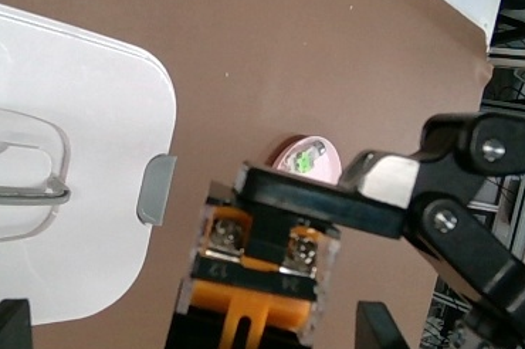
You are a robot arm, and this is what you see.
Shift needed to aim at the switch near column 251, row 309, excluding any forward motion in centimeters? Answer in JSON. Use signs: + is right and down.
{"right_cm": 1, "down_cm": -4}

